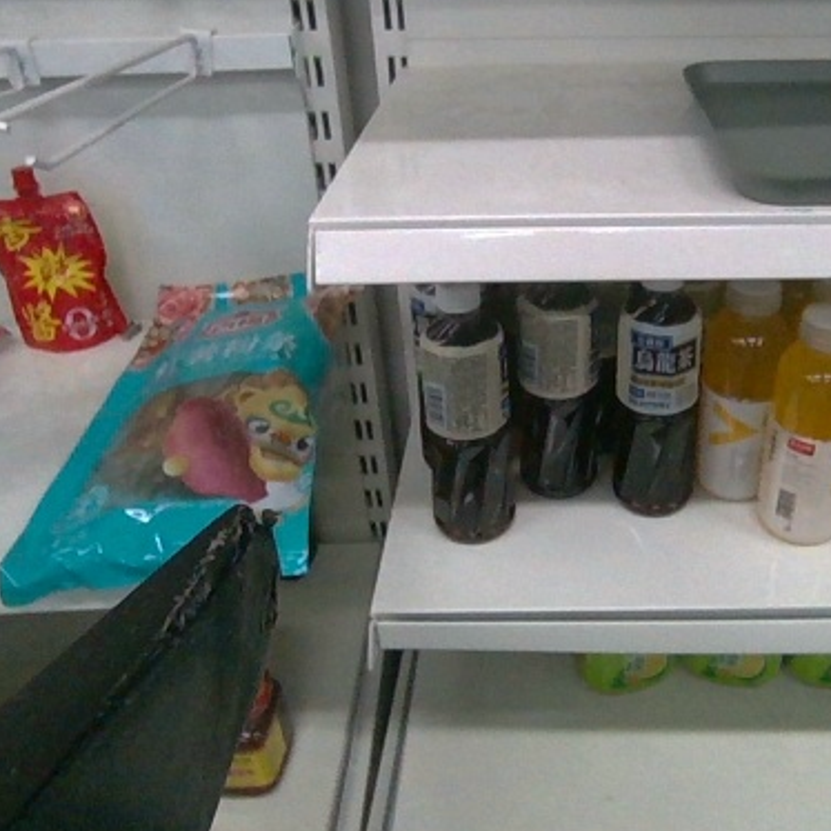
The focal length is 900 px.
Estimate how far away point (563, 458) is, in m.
0.713
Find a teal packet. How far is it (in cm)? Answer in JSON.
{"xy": [203, 427], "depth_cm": 65.2}
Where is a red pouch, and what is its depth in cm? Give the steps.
Pixel: (45, 238)
Endpoints: (13, 170), (87, 348)
Apparent span = sqrt((87 - 13)**2 + (348 - 170)**2) = 193 px
True span ~ 17.4 cm
Depth = focal length * true span / apparent span = 900 * 17.4 / 193 = 81.1 cm
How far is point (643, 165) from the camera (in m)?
0.550
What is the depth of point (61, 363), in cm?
83.1
